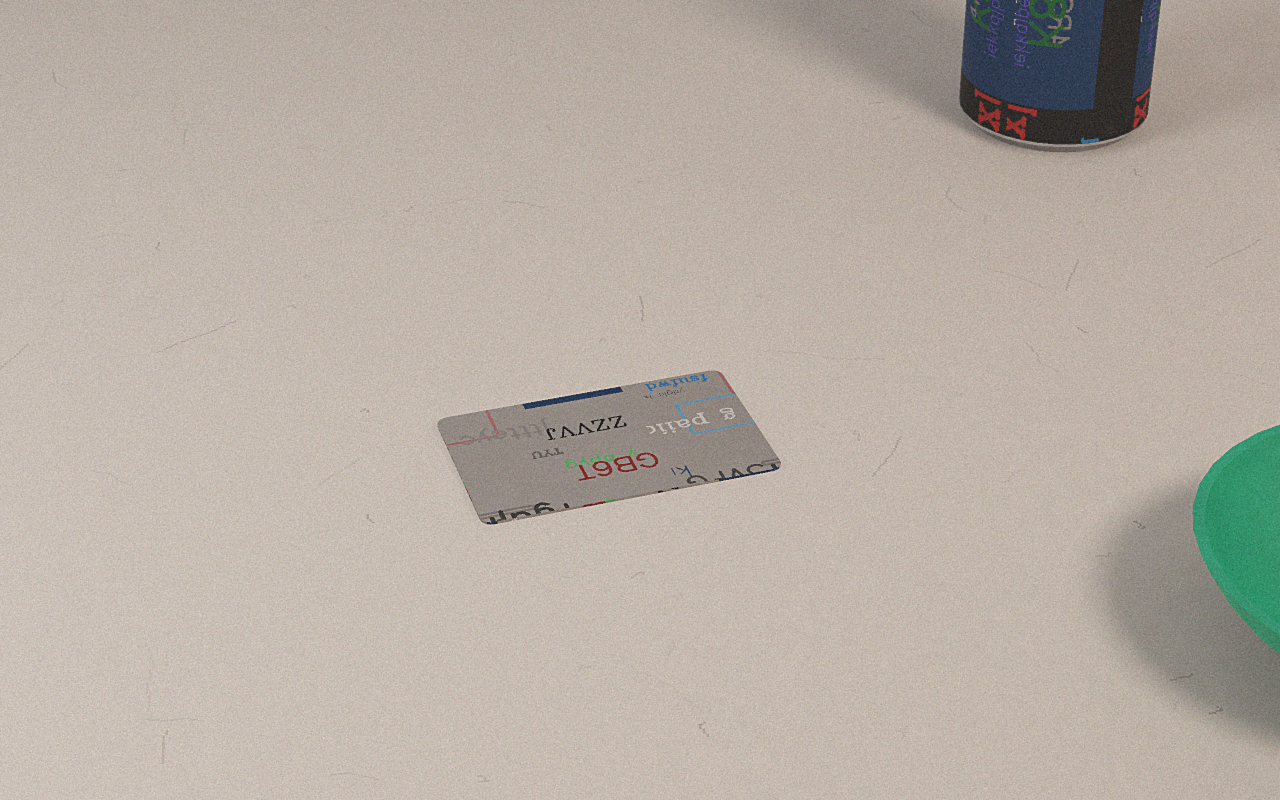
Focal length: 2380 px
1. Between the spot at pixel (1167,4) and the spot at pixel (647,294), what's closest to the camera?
the spot at pixel (647,294)
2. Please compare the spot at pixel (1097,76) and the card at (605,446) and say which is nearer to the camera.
the card at (605,446)
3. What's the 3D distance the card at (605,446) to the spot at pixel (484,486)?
4 cm
